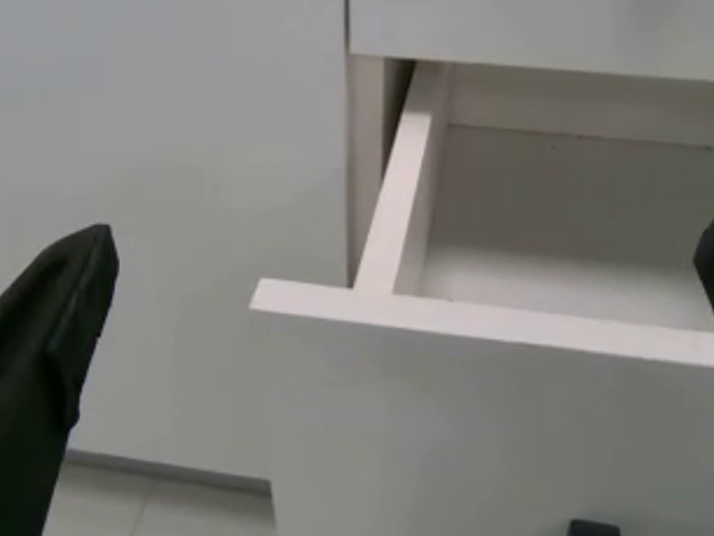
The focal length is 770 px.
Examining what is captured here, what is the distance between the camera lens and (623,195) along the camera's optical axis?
0.606m

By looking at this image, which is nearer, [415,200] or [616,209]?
[415,200]

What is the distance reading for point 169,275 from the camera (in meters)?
0.540

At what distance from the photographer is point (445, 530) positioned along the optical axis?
1.059 ft

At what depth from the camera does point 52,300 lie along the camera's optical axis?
0.108 metres

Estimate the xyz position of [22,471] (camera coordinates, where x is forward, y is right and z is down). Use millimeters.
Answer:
(92, -41, 25)

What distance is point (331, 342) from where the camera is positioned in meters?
0.256

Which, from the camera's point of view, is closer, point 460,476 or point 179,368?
point 460,476

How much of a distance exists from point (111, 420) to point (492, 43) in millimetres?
453

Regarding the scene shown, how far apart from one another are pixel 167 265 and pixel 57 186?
0.089m

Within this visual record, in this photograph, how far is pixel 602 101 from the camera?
0.642m

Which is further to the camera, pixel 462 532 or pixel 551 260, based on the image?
pixel 551 260

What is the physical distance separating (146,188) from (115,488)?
40.3cm

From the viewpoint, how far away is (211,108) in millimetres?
455

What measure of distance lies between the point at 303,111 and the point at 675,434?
278mm

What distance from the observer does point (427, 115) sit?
1.454ft

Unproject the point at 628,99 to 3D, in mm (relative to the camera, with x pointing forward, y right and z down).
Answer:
(638, 227, -140)

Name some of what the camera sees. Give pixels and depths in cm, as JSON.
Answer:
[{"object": "open white drawer", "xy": [502, 448], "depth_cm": 27.9}]
